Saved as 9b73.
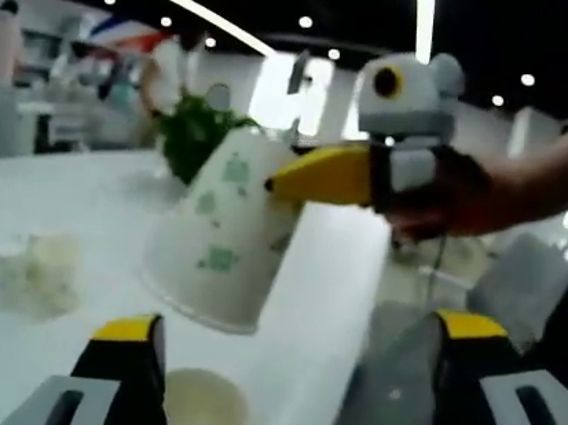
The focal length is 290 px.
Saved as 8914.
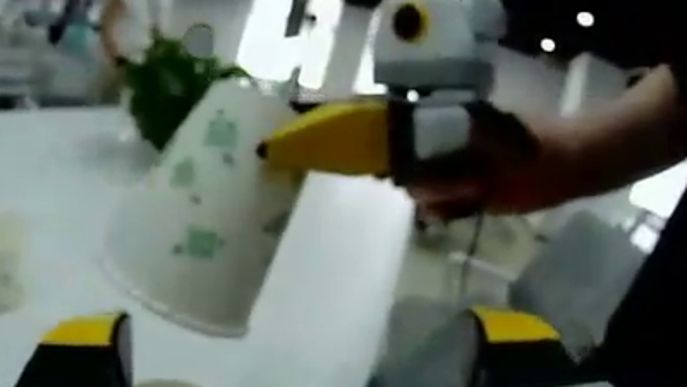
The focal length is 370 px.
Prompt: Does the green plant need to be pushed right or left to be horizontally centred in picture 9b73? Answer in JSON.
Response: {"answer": "right"}

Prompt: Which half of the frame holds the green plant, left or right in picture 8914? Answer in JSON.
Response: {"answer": "left"}

